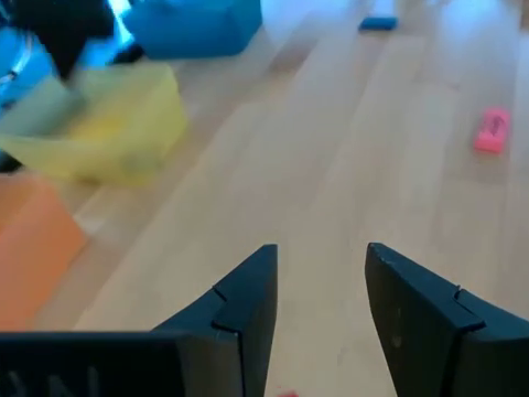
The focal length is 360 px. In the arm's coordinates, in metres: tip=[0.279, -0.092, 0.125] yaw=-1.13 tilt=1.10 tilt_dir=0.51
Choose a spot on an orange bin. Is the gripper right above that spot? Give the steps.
Orange bin: pixel (2, 254)
Spot straight below the gripper: (336, 396)
Gap right in the picture ≈ -0.242 m
Gap up in the picture ≈ 0.093 m
Picture right, in the arm's axes = (cos(yaw), sin(yaw)) = (cos(-1.13), sin(-1.13)) = (0.427, -0.904)
Picture up, in the arm's axes = (-sin(yaw), cos(yaw)) = (0.904, 0.427)
Move = gap right * picture right + gap up * picture up = -0.242 * (0.427, -0.904) + 0.093 * (0.904, 0.427) = (-0.019, 0.258) m
Target = tip + move = (0.279, -0.092) + (-0.019, 0.258) = (0.260, 0.166) m
Length of the move = sqrt((-0.019)^2 + 0.258^2) = 0.259 m
Lined up (within 0.02 m)? 0.259 >= 0.02, so no
